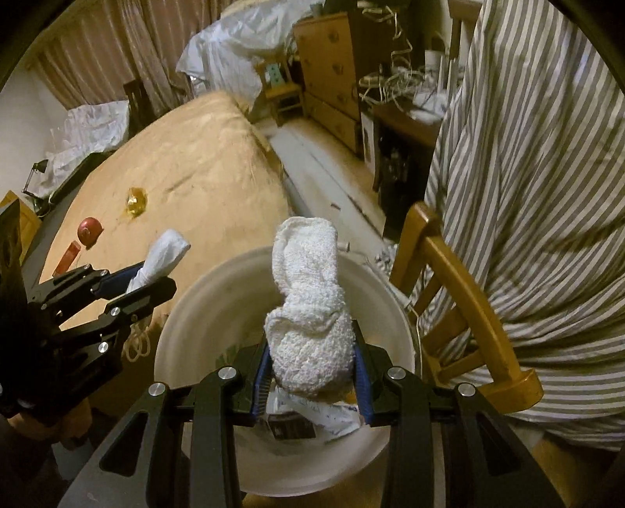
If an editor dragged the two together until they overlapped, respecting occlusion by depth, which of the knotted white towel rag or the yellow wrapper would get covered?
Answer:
the yellow wrapper
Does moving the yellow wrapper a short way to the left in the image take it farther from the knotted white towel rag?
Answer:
yes
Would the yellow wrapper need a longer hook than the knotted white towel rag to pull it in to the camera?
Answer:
yes
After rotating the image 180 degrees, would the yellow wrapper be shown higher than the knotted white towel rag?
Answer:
no
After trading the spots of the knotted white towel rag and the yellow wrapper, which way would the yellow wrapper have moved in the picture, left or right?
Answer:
right
